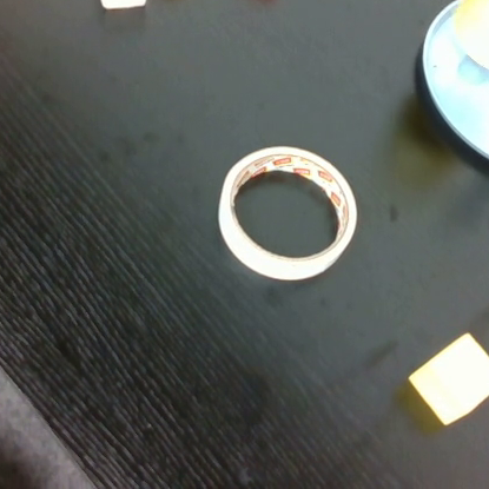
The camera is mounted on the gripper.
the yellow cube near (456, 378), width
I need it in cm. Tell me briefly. In reality, the yellow cube near (456, 378) is 4.7 centimetres wide.
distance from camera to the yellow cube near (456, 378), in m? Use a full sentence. The camera sees the yellow cube near (456, 378) at a depth of 0.423 metres.
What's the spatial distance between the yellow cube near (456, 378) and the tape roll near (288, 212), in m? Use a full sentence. In the real scene, the yellow cube near (456, 378) and the tape roll near (288, 212) are separated by 0.157 metres, point to point.
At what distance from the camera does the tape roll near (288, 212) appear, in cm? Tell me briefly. The depth of the tape roll near (288, 212) is 49.6 centimetres.
